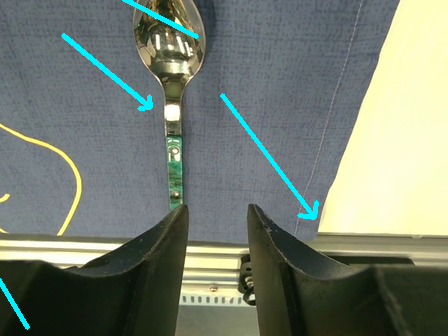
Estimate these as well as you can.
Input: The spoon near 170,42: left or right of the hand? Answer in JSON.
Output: {"value": "left"}
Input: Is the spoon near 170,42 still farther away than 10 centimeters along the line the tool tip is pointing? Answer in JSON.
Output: {"value": false}
